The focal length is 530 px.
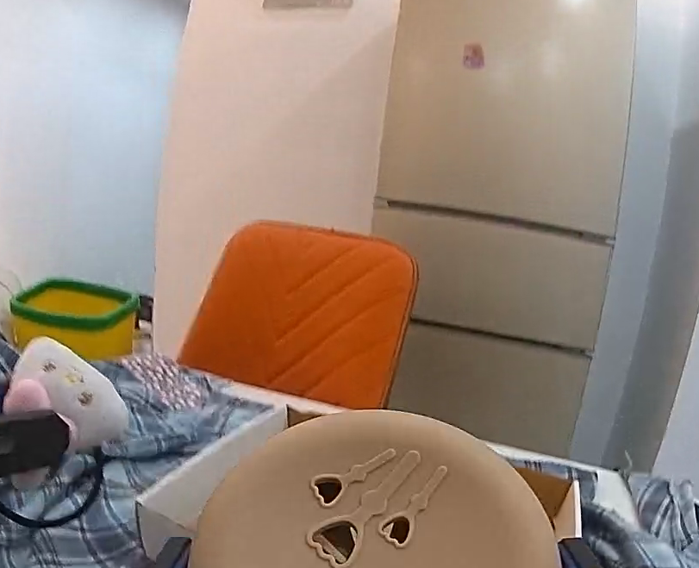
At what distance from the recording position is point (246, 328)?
2.330ft

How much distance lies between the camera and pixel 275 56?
5.590ft

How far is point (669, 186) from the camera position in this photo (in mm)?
1392

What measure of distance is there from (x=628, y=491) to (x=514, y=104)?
850mm

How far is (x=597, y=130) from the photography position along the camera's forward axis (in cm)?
99.9

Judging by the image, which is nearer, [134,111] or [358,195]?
[358,195]

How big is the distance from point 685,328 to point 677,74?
87.4 cm

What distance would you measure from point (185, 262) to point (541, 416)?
4.426 ft

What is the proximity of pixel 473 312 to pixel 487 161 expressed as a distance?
324 millimetres

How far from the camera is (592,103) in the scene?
39.21 inches

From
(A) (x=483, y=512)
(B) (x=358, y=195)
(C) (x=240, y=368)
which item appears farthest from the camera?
(B) (x=358, y=195)

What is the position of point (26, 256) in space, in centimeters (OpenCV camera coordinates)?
(-181.2, -24.9, 260.1)

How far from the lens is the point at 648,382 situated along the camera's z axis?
128.5 cm

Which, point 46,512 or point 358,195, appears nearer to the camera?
point 46,512

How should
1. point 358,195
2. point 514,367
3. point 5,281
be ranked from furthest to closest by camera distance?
point 358,195, point 514,367, point 5,281

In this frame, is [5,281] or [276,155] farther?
[276,155]

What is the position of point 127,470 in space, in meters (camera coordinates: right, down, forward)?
(-0.172, 0.134, 0.361)

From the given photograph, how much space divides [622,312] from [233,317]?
127.6 centimetres

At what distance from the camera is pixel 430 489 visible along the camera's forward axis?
0.104m

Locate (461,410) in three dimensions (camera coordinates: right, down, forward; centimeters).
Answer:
(25.0, 27.8, 113.4)

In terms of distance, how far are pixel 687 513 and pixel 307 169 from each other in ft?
5.036

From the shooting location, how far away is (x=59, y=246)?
9.235 ft

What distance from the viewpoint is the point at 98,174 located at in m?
2.970
